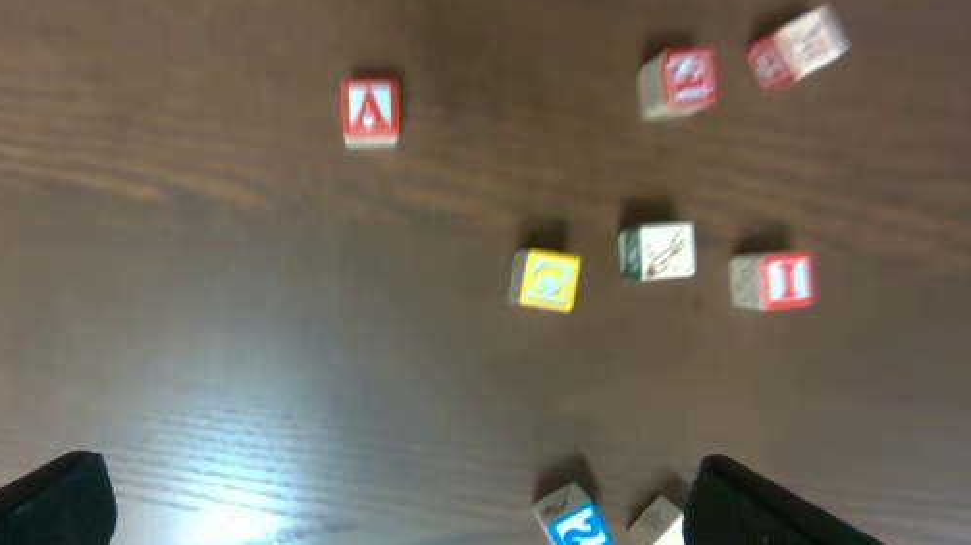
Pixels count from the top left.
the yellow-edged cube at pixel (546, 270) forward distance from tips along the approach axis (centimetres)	23.5
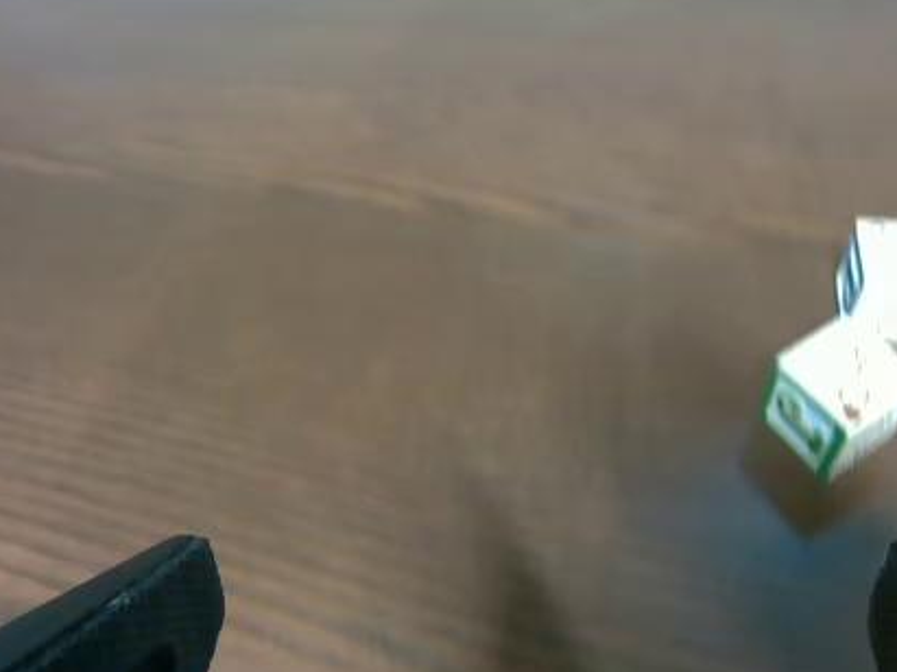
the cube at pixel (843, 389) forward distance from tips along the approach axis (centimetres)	10.2
